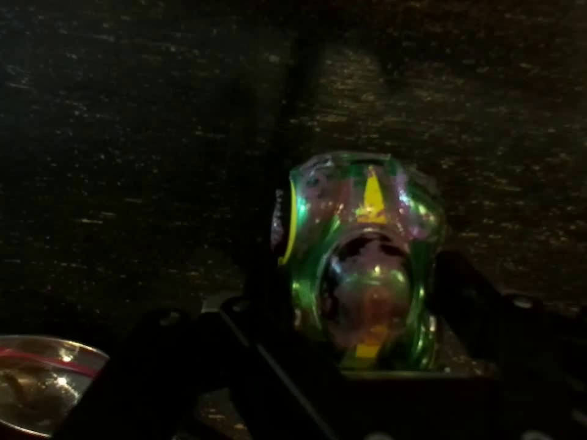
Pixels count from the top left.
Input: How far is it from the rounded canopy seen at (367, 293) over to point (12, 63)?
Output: Around 5.9 inches
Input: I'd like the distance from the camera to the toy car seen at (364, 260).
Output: Around 5.3 inches
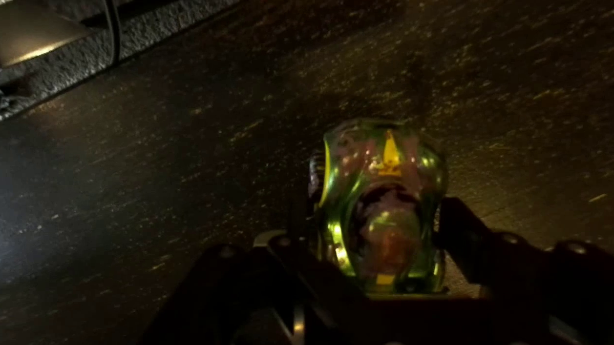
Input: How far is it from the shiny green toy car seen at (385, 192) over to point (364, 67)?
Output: Around 3.2 inches
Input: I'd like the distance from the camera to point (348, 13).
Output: Around 7.3 inches
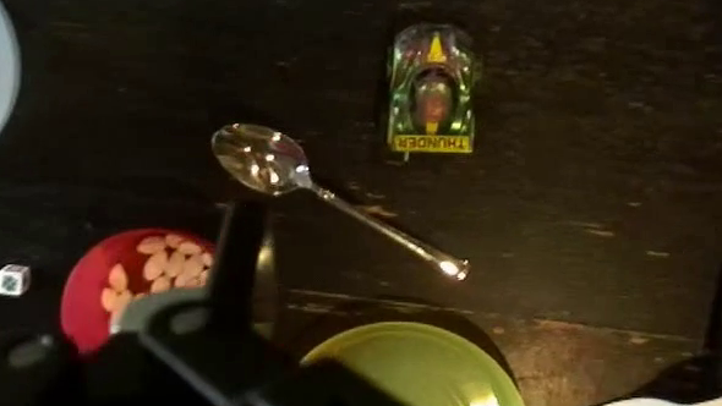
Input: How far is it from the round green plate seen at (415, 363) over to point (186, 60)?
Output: Around 10.4 inches
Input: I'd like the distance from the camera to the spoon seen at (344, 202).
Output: Around 24.3 inches
